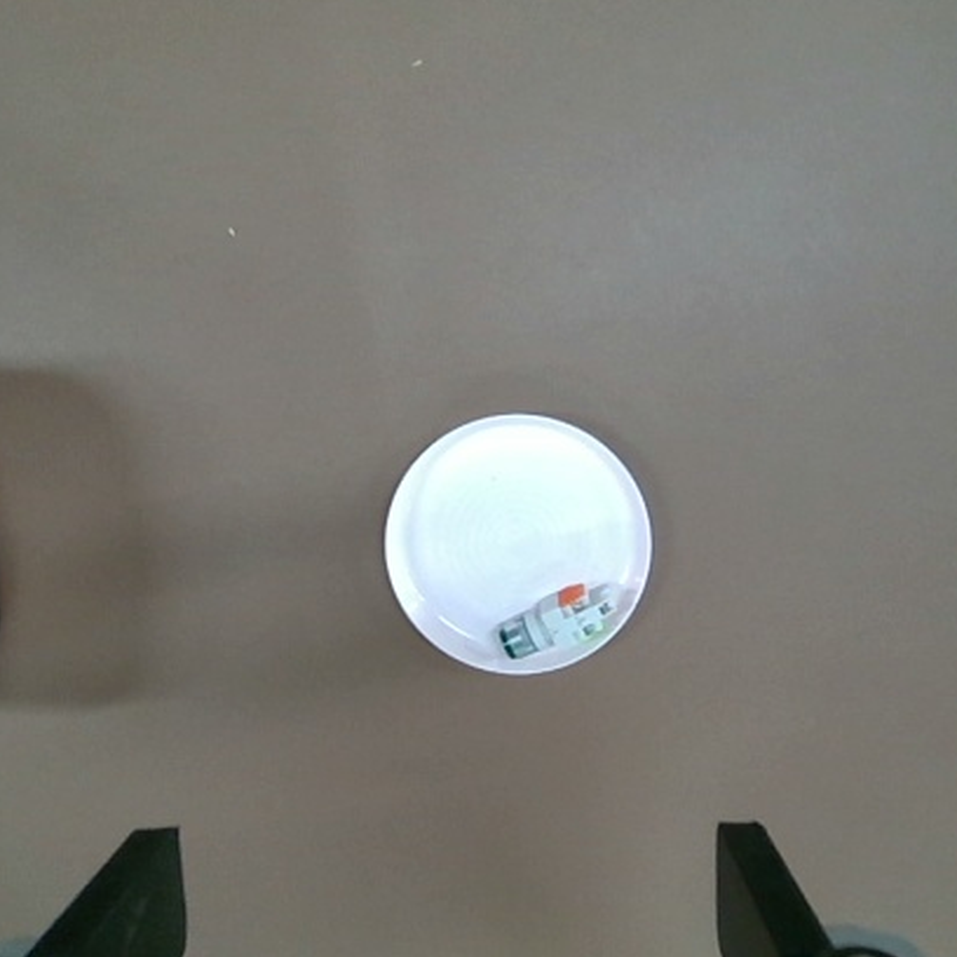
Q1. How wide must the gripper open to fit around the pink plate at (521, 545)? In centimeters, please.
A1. Approximately 18.6 cm.

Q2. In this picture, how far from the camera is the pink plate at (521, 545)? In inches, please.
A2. Maybe 25.4 in.

